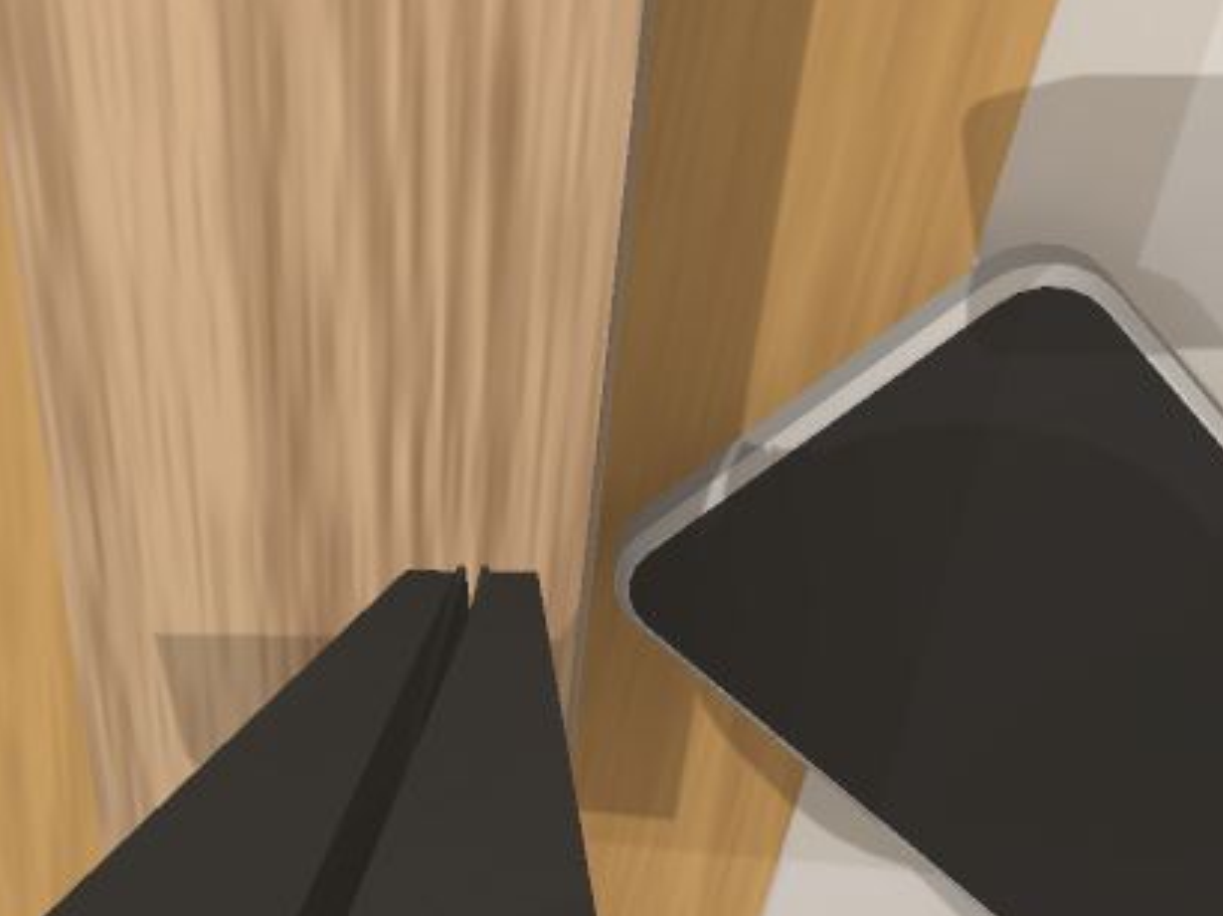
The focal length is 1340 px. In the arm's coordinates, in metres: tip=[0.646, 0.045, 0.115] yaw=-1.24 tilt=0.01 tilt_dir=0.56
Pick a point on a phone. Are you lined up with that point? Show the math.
Phone: at (1108, 681)
Where the gripper would land: (529, 398)
Error right in the image ≈ 0.067 m
Error up in the image ≈ -0.059 m
Image right, in the arm's axes = (cos(yaw), sin(yaw)) = (cos(-1.24), sin(-1.24)) = (0.325, -0.946)
Image up, in the arm's axes = (-sin(yaw), cos(yaw)) = (0.946, 0.325)
Move = error right · image right + error up · image up = 0.067 · (0.325, -0.946) + (-0.059) · (0.946, 0.325) = (-0.034, -0.083) m
Target = tip + move = (0.646, 0.045) + (-0.034, -0.083) = (0.612, -0.038) m
Length of the move = √((-0.034)² + (-0.083)²) = 0.090 m
Lined up (within 0.02 m)? 0.090 ≥ 0.02, so no
